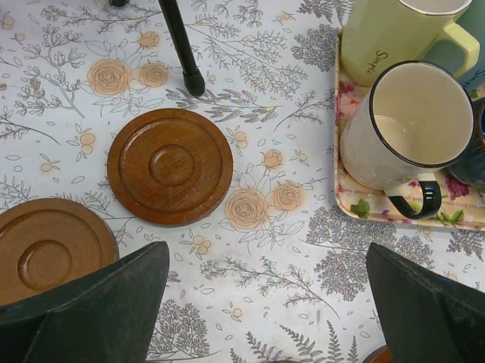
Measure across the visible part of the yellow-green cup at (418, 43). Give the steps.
Real size ≈ 11.9 cm
Endpoints: (341, 43), (478, 43)
Size in pixels = 478 − 341 = 137 px
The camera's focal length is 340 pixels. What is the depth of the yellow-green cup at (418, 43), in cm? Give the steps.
Distance = focal length × real size ÷ size in pixels = 340 × 11.9 ÷ 137 = 29.5 cm
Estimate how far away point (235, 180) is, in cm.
32.1
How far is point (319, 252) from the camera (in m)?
0.318
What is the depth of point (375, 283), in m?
0.141
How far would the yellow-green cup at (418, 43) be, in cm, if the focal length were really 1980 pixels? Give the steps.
Distance = focal length × real size ÷ size in pixels = 1980 × 11.9 ÷ 137 = 172.0 cm
